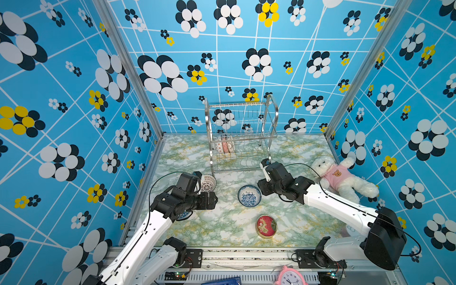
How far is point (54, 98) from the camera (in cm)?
53.9
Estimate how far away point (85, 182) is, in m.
0.65
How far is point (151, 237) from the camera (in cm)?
45.4
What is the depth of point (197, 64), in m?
0.91
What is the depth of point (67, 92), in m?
0.58
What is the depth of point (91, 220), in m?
0.69
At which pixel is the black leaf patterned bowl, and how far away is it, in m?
(225, 150), 1.002 m
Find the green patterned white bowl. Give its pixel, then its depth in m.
(218, 145), 0.988 m
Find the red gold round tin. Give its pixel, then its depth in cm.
(266, 226), 80.5 cm
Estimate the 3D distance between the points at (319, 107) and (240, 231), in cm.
87.3
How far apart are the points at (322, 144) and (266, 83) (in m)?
0.56
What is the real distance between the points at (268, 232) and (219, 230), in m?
0.23
